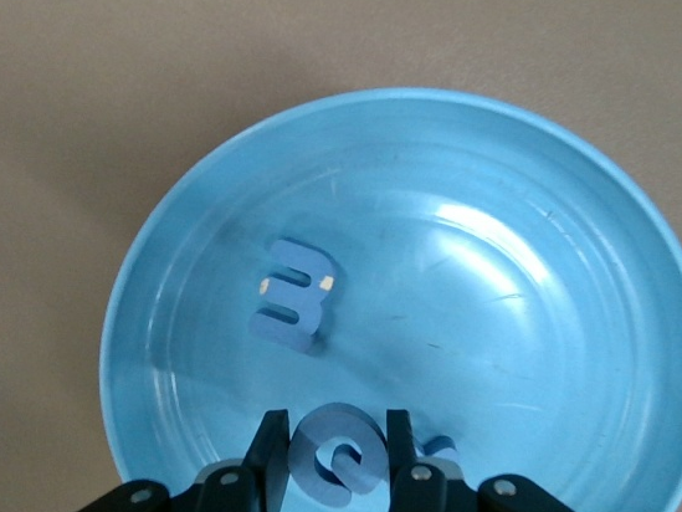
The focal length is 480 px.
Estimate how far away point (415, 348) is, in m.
0.174
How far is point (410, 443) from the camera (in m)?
0.136
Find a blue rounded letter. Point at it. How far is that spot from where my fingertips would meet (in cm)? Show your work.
Where the fingertips would meet: at (336, 439), depth ~ 16.4 cm
Blue rounded letter: at (339, 464), depth ~ 14.7 cm
Ahead = object depth - fingertip depth = 14.7 - 16.4 = -1.7 cm
Right of the fingertips ~ 0.2 cm
Down from the fingertips ~ 0.1 cm
Straight-line distance = sqrt(ahead**2 + right**2 + down**2) = sqrt((-1.7)**2 + 0.2**2 + 0.1**2) = 1.7 cm
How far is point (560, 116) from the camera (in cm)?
16.1
